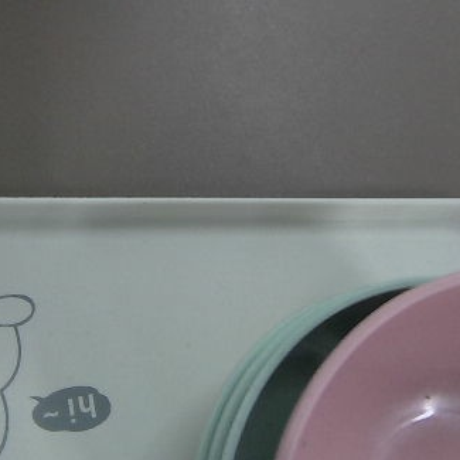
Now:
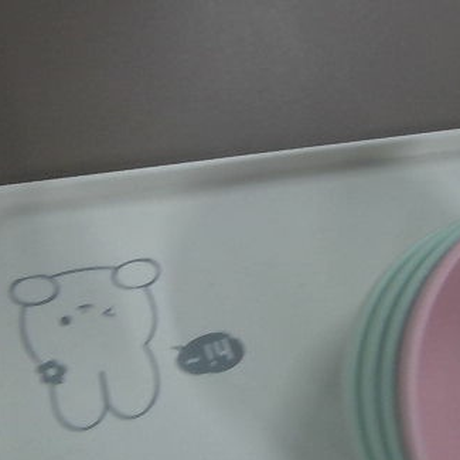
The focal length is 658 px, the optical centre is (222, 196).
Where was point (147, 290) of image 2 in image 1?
[16, 330]
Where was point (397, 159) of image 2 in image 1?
[313, 222]
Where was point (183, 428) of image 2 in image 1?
out of view
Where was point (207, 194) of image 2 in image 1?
[101, 234]
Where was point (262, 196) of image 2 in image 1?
[161, 243]
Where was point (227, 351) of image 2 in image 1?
[91, 408]
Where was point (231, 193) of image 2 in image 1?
[127, 236]
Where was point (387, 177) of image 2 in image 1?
[299, 240]
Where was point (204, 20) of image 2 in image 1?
[129, 52]
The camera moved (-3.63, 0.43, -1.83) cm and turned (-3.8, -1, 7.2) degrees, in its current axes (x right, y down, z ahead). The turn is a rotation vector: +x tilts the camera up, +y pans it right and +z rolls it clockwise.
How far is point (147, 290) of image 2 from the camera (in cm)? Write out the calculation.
Match in image 1: (16, 330)
Lens distortion: small
Without the rotation = (16, 330) rotated by (3.8, 1, -7.2) degrees = (46, 308)
Disparity in x = 46 − 147 = -101 px
Pixels from centre = 46 − 222 = -176 px
Depth = (focal length × move right − pixels from centre × move ahead) ÷ disparity = (658 × (-3.63) − (-176) × (-1.83)) ÷ (-101) = (-2388.54 − 322.08) ÷ (-101) = -2710.62 ÷ (-101) = 26.8 cm
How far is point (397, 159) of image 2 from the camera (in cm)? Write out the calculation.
Match in image 1: (313, 222)
Lens distortion: small
Without the rotation = (313, 222) rotated by (3.8, 1, -7.2) degrees = (325, 166)
Disparity in x = 325 − 397 = -72 px
Pixels from centre = 325 − 222 = 103 px
Depth = (focal length × move right − pixels from centre × move ahead) ÷ disparity = (658 × (-3.63) − 103 × (-1.83)) ÷ (-72) = (-2388.54 − (-188.49)) ÷ (-72) = -2200.05 ÷ (-72) = 30.6 cm
